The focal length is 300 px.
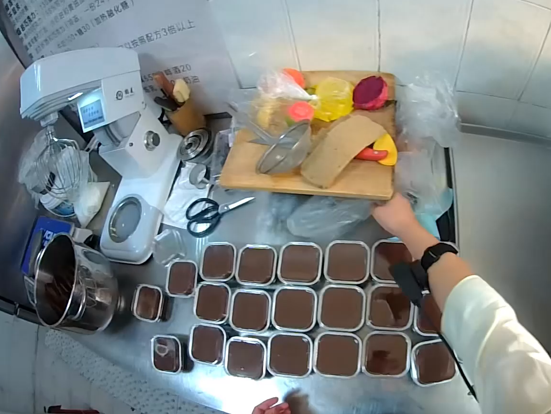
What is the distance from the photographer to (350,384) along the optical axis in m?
0.477

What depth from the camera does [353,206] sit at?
559 millimetres

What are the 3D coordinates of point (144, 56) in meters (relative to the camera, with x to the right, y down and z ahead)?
(-0.424, -0.447, 0.751)

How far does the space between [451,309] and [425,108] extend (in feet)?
1.196

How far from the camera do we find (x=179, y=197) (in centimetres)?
79.3

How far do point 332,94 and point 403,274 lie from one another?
0.392m

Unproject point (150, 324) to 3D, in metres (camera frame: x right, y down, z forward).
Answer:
(-0.323, 0.280, 0.645)

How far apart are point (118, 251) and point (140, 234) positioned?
10.1cm

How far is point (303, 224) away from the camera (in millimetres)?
579

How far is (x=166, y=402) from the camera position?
4.233 feet

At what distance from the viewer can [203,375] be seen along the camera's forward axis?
0.563 m

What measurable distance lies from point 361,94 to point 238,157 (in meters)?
0.289

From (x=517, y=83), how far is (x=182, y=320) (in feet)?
3.317

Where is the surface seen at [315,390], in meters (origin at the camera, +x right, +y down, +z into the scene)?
(0.061, 0.355, 0.490)

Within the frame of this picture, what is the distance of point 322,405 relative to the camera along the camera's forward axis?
472mm

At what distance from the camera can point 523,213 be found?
1.965 feet

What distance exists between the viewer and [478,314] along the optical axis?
266mm
